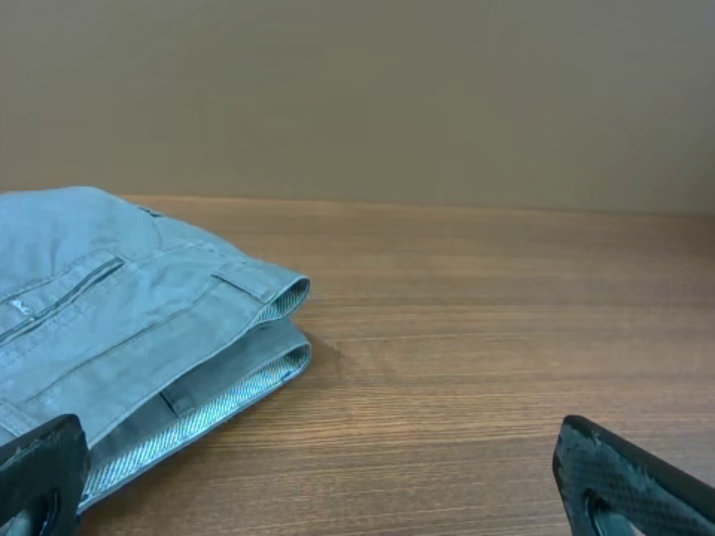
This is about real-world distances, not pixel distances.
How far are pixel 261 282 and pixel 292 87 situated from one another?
1.023 feet

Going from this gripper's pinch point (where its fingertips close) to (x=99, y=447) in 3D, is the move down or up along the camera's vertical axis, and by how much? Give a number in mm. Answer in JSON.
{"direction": "down", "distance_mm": 54}

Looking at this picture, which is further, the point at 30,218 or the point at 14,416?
the point at 30,218

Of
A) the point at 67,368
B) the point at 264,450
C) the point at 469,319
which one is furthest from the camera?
the point at 469,319

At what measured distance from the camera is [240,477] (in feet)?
0.92

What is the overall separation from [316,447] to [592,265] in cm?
41.6

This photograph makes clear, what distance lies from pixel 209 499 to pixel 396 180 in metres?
0.46

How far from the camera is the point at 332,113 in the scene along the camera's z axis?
572 mm

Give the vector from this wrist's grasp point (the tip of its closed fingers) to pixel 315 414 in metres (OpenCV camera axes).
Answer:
(-0.022, 0.066, 0.234)

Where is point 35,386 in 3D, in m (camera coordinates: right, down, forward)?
(-0.165, 0.061, 0.235)

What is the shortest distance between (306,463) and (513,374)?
18.5 cm

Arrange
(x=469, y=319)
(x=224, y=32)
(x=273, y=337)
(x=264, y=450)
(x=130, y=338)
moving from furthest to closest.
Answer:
(x=224, y=32), (x=469, y=319), (x=273, y=337), (x=264, y=450), (x=130, y=338)

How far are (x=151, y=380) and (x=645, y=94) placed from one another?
0.66 meters

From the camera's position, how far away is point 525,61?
57.5 centimetres

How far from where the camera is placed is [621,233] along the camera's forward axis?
0.67 m

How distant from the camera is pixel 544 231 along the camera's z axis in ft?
2.10

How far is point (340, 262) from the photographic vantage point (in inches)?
19.89

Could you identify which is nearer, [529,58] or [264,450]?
[264,450]

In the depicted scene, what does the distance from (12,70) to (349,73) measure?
1.185ft

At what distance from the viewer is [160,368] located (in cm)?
25.7

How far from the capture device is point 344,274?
48.9cm

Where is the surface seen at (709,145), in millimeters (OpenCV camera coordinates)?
(479, -168, 685)

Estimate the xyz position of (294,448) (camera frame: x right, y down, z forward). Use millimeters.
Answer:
(-40, 114, 302)

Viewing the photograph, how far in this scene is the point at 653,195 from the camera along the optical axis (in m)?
0.72

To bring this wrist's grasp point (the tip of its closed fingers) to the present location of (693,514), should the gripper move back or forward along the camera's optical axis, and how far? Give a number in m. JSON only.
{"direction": "back", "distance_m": 0.031}

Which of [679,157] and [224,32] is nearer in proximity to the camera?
[224,32]

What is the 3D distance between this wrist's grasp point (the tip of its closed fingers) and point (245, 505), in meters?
0.20
